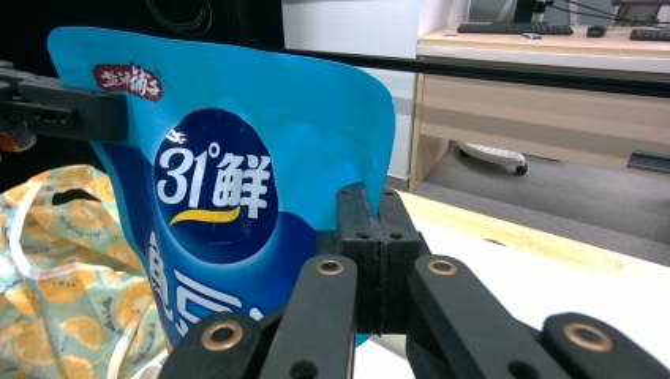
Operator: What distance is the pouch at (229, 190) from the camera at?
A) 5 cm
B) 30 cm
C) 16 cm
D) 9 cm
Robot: C) 16 cm
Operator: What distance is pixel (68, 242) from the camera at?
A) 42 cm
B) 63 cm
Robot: A) 42 cm
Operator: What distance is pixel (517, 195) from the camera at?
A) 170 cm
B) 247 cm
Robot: A) 170 cm
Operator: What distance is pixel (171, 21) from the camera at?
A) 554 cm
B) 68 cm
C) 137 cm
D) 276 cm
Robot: C) 137 cm
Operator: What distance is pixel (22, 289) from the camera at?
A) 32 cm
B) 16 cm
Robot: A) 32 cm
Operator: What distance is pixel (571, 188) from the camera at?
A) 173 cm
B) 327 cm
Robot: A) 173 cm
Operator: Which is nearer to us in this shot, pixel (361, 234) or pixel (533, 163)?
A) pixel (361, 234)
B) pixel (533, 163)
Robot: A) pixel (361, 234)
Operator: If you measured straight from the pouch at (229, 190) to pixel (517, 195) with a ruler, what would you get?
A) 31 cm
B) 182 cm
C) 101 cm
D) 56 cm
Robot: B) 182 cm
